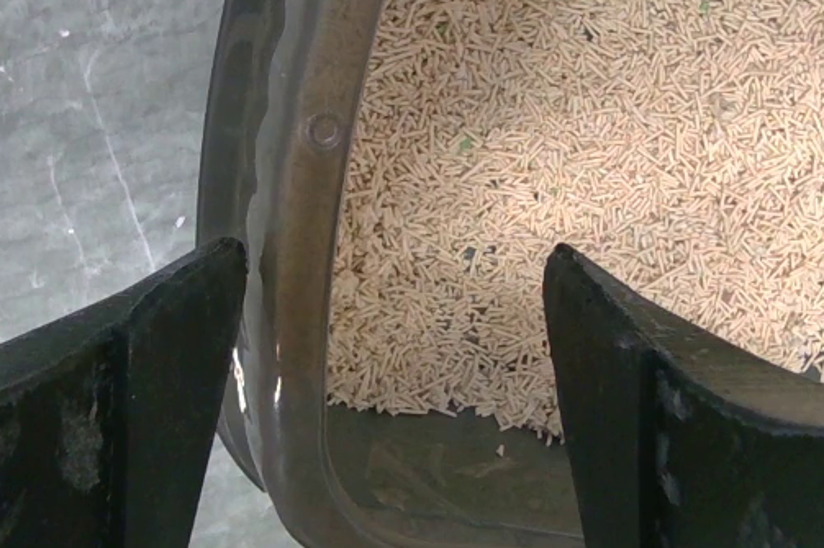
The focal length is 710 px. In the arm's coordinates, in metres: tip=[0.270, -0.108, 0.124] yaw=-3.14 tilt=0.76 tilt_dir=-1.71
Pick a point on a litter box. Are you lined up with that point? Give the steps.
Litter box: pixel (389, 485)
Going straight down, the gripper lands at: (366, 187)
Offset right in the picture ≈ 0.005 m
Offset up in the picture ≈ -0.089 m
Picture right, in the arm's axes = (cos(yaw), sin(yaw)) = (cos(-3.14), sin(-3.14)) = (-1.000, -0.002)
Picture up, in the arm's axes = (-sin(yaw), cos(yaw)) = (0.002, -1.000)
Move = offset right * picture right + offset up * picture up = 0.005 * (-1.000, -0.002) + (-0.089) * (0.002, -1.000) = (-0.005, 0.089) m
Target = tip + move = (0.270, -0.108) + (-0.005, 0.089) = (0.265, -0.019) m
Distance to move = sqrt((-0.005)^2 + 0.089^2) = 0.089 m
Lined up (within 0.02 m)? 0.089 >= 0.02, so no
